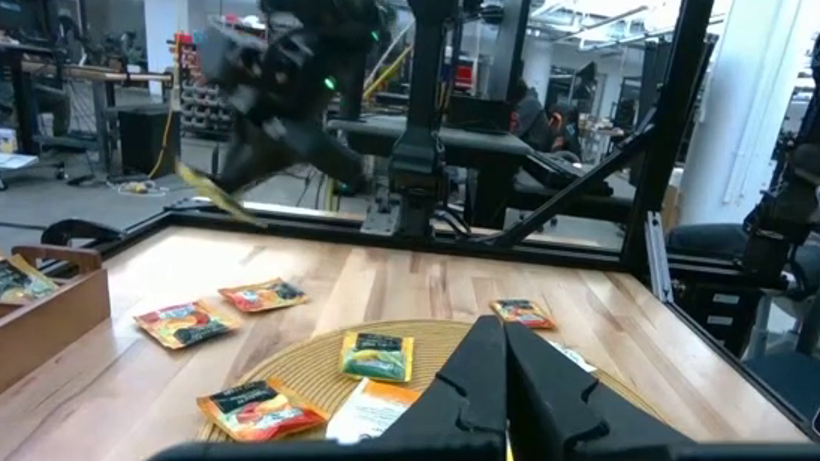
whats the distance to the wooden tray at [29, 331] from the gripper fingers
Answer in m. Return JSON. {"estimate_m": 0.433}
